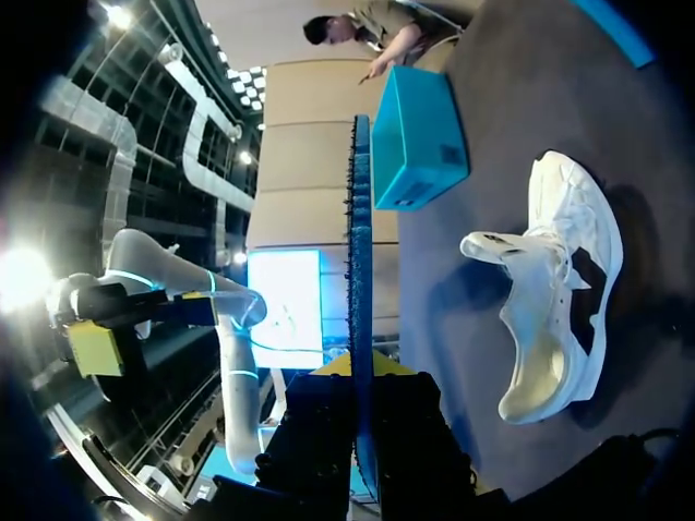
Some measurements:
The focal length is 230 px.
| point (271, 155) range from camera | 223.4 cm |
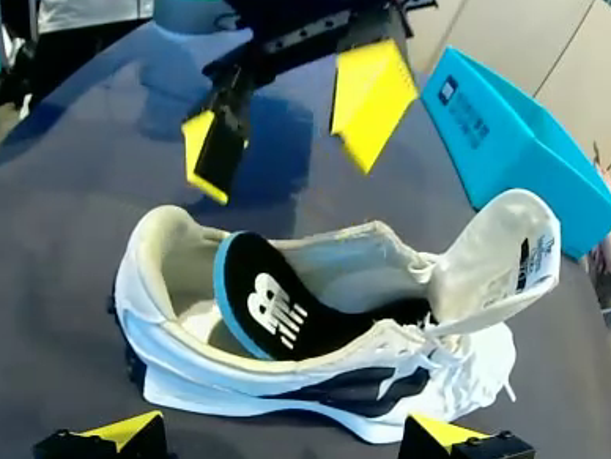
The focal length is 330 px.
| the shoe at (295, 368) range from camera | 12.7 cm |
